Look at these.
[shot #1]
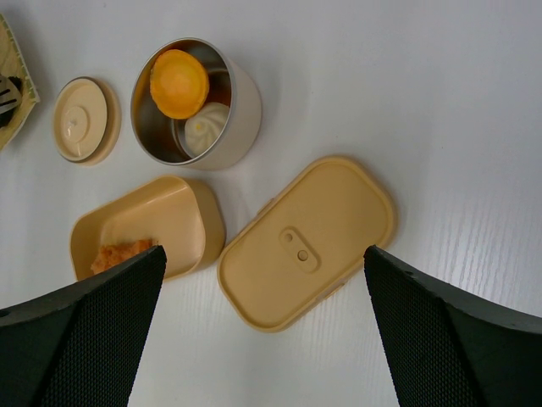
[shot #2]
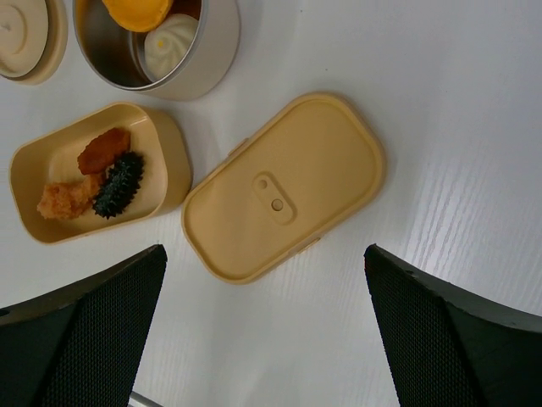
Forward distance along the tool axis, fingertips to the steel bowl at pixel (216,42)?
Roughly 16.4 centimeters ahead of the tips.
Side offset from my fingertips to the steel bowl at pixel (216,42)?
I'd say 3.5 centimeters left.
